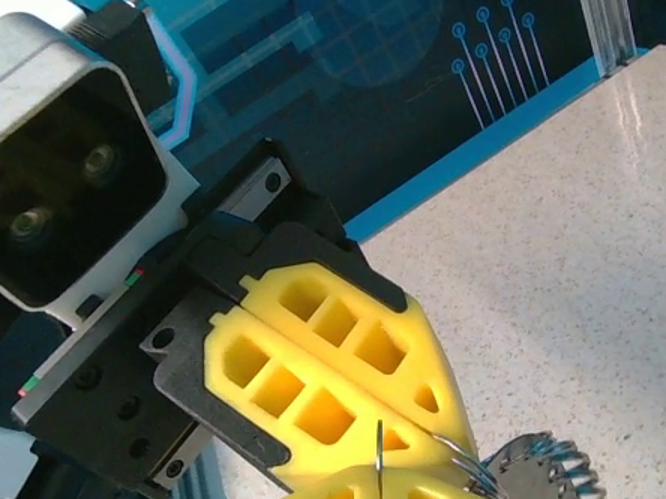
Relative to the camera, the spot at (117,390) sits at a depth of 15 cm.
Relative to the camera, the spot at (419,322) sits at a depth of 13 cm.
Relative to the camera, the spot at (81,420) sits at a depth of 14 cm.
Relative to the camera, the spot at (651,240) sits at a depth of 50 cm.
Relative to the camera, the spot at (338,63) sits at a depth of 70 cm.
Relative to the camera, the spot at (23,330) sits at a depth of 72 cm.
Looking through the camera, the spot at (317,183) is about 76 cm away.
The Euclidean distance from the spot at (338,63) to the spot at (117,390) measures 62 cm.
